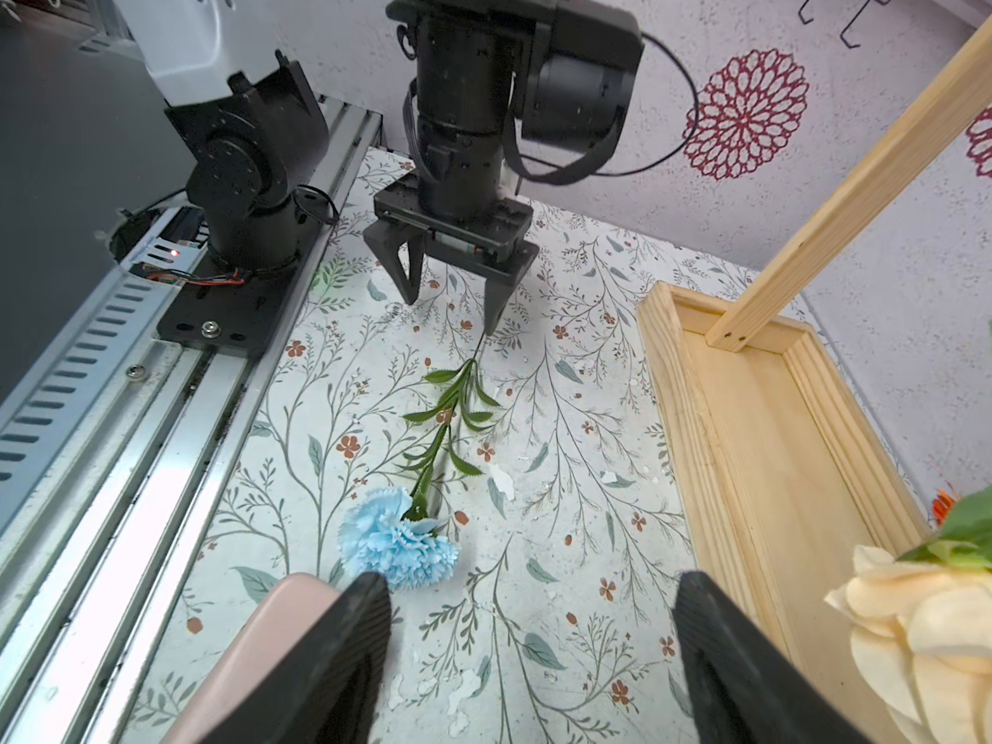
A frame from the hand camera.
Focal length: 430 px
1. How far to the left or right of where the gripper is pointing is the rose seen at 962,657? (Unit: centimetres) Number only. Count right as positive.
+12.9
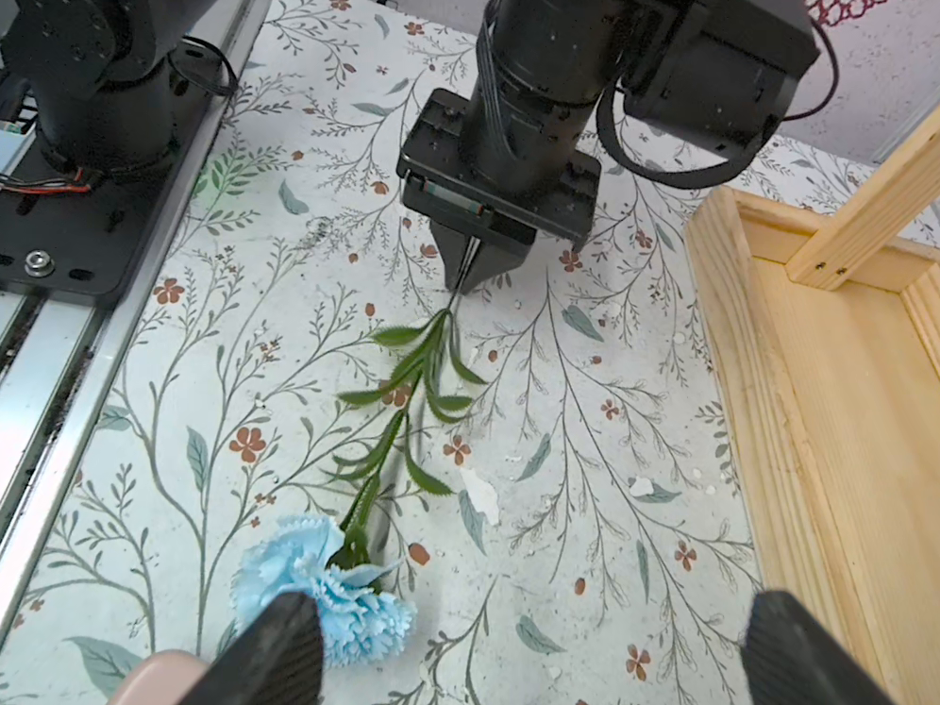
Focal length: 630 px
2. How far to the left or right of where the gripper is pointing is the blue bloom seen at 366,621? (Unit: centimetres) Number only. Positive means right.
-6.6
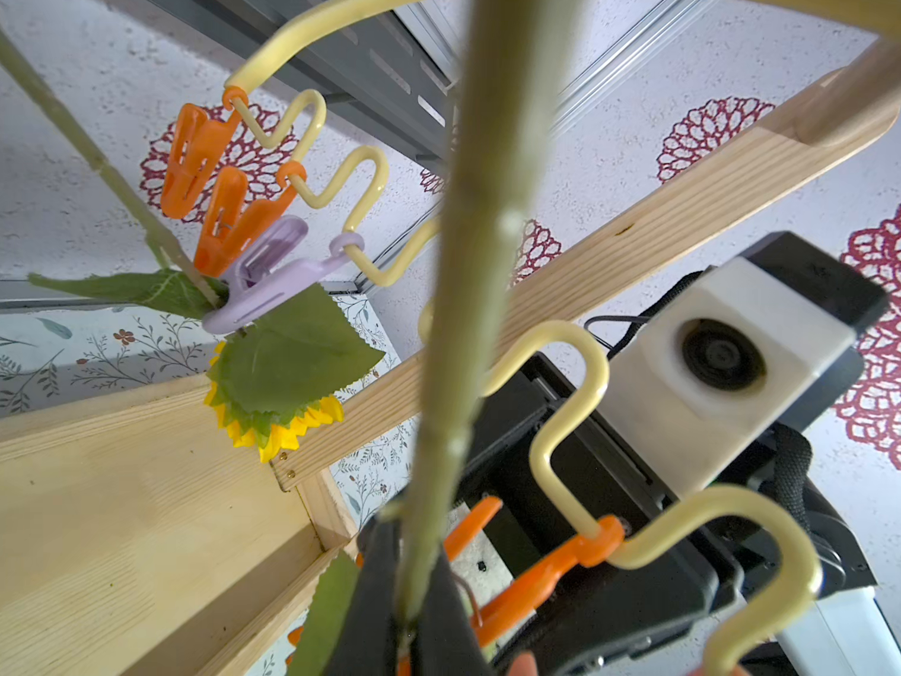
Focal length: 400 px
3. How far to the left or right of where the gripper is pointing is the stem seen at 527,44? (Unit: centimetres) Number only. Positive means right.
+1.1
